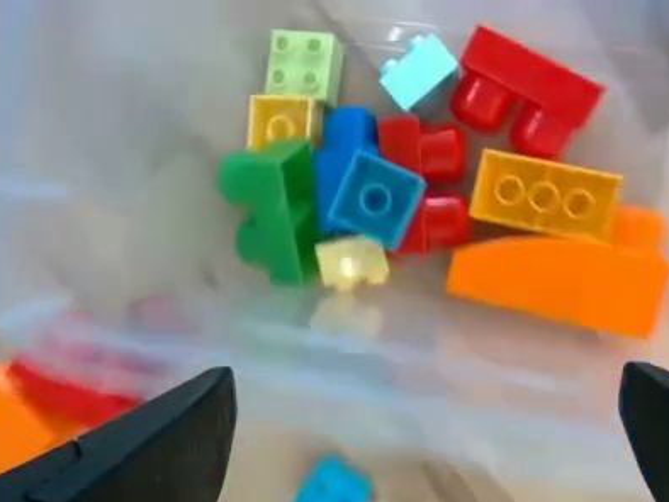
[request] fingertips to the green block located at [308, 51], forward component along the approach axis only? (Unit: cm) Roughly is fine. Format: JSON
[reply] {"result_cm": 20}
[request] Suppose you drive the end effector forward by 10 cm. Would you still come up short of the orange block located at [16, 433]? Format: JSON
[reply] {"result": true}
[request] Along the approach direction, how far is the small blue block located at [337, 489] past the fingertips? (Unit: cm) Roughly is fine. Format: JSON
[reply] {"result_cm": 14}
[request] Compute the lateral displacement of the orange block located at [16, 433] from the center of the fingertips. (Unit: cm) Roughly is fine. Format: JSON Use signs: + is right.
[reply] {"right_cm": -21}
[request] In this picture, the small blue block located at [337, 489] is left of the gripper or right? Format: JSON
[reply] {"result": "left"}
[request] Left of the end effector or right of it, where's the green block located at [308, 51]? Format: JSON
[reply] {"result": "left"}
